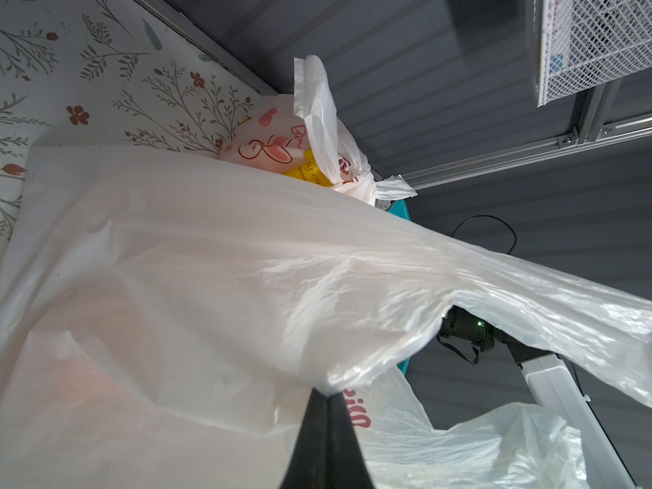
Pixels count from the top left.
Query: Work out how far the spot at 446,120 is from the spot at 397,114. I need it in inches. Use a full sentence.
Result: The distance from the spot at 446,120 to the spot at 397,114 is 4.2 inches.
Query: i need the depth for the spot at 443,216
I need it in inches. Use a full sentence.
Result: Along the camera's viewing axis, the spot at 443,216 is 30.4 inches out.
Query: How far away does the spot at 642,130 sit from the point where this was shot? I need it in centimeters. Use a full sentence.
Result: The distance between the lens and the spot at 642,130 is 55.1 centimeters.
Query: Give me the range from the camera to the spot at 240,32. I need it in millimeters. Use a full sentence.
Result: The distance from the camera to the spot at 240,32 is 385 millimeters.
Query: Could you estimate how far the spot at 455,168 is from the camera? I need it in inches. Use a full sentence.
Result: The estimated depth of the spot at 455,168 from the camera is 29.4 inches.
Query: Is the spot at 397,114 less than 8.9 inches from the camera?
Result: No
